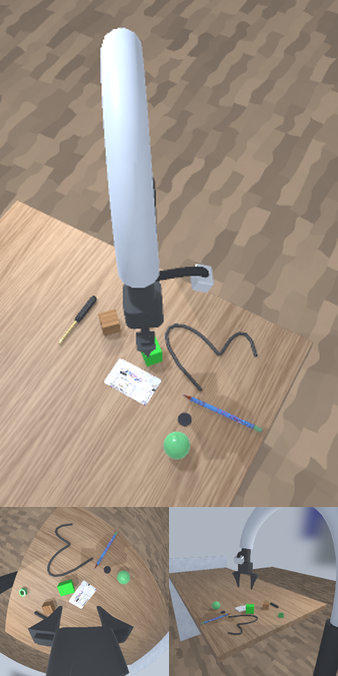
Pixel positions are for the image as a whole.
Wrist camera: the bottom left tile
Seen from the camera, the ball at 123,577 lies at a depth of 232 mm.
Seen from the camera, point 161,609 lies at a depth of 382 mm.
Seen from the camera, the coin at 107,570 lies at a depth of 256 mm.
Seen from the camera, point 118,529 lies at a depth of 956 mm.
Seen from the camera, the screwdriver at 40,615 lies at a depth of 273 mm.
Seen from the camera, the block at 66,587 lies at a depth of 220 mm.
